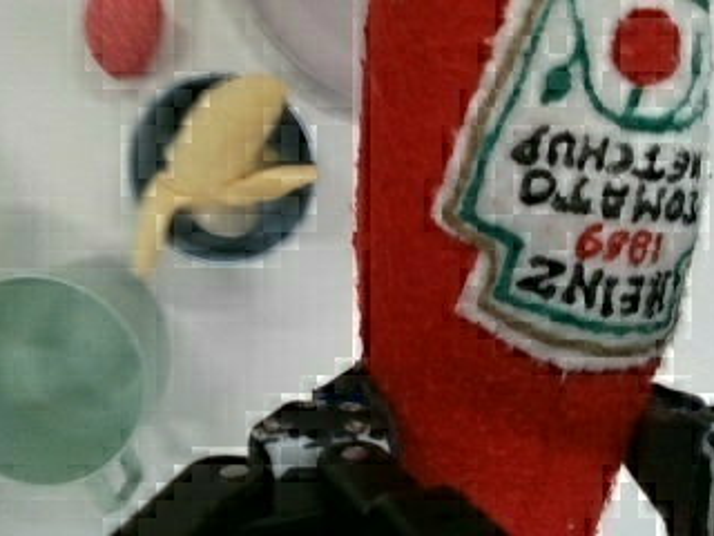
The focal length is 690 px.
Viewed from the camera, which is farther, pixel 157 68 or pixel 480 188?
pixel 157 68

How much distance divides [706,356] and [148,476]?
1.201 ft

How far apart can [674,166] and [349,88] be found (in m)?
0.353

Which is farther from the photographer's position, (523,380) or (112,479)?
(112,479)

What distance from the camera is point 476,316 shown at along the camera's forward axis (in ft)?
0.385

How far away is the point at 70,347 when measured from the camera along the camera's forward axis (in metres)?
0.438

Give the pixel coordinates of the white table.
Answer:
(239, 324)

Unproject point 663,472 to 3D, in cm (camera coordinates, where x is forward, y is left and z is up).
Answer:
(13.4, -5.9, -3.9)

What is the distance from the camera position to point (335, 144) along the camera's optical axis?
450 mm

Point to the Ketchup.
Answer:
(494, 336)

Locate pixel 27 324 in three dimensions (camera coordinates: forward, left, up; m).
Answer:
(0.435, 0.207, -0.036)

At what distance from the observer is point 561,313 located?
116mm

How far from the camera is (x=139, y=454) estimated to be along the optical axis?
0.440m

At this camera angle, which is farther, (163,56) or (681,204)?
(163,56)

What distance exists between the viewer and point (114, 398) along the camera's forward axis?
0.433m

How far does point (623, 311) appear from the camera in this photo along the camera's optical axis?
0.118 meters

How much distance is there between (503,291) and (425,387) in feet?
0.079

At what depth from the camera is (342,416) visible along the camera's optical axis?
0.124 meters

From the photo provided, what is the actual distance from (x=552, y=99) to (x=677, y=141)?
0.023 metres
